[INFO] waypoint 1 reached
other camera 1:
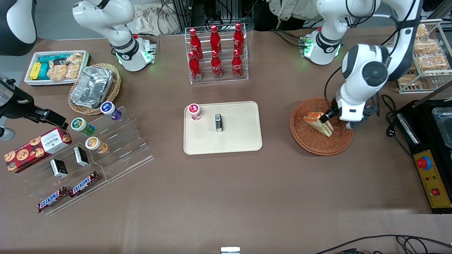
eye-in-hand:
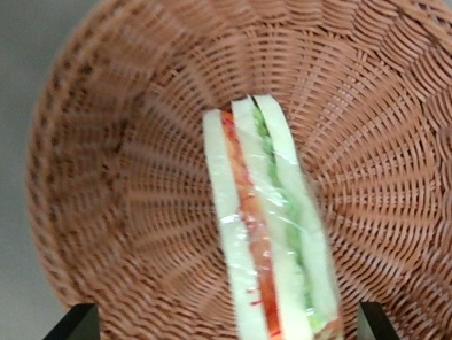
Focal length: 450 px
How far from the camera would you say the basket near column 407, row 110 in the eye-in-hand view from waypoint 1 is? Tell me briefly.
It's 26.7 cm away.
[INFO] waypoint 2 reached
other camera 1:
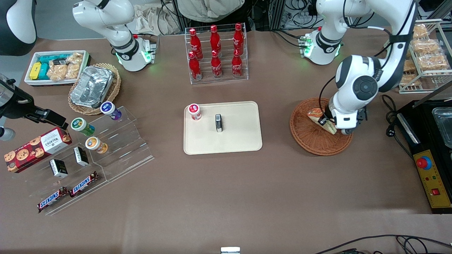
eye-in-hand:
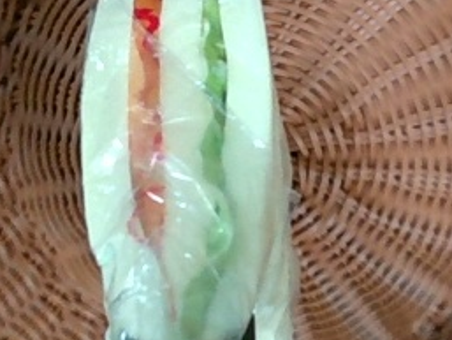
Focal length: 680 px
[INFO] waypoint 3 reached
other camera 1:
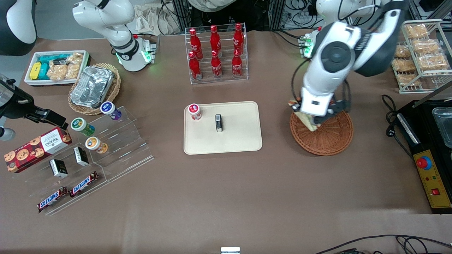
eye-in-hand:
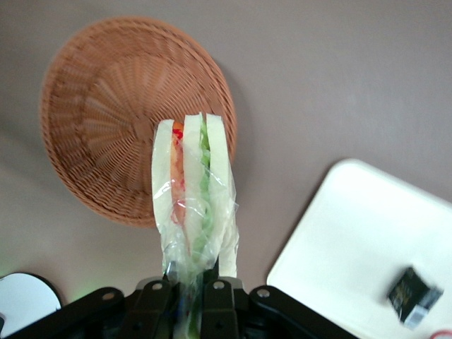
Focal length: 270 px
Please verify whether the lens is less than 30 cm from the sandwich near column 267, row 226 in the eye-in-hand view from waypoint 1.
yes
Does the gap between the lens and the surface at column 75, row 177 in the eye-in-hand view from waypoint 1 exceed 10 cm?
yes
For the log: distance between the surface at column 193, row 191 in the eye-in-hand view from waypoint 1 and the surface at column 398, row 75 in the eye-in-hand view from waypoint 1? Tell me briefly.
approx 15.3 cm
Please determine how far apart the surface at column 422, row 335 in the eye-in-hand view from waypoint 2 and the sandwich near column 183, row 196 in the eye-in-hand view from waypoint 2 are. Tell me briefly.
18.0 cm or so.
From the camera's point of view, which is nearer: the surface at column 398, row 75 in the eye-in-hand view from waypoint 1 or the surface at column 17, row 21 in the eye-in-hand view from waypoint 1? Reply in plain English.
The surface at column 398, row 75 in the eye-in-hand view from waypoint 1.
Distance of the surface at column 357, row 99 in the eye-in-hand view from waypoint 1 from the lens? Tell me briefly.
Estimated at 26.9 cm.
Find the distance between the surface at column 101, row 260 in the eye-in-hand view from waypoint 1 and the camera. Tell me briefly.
About 30.9 cm from the camera.
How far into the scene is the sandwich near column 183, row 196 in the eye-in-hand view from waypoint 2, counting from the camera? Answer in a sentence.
The camera is 14.4 cm from the sandwich near column 183, row 196 in the eye-in-hand view from waypoint 2.
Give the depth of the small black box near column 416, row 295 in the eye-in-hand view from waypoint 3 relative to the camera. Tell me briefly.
Estimated at 40.3 cm.
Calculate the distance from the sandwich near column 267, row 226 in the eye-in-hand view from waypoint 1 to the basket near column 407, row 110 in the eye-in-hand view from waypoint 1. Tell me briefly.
Close to 12.4 cm.
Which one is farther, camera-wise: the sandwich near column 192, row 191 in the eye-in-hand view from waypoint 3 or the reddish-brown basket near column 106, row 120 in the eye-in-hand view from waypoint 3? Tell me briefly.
I'd go with the reddish-brown basket.
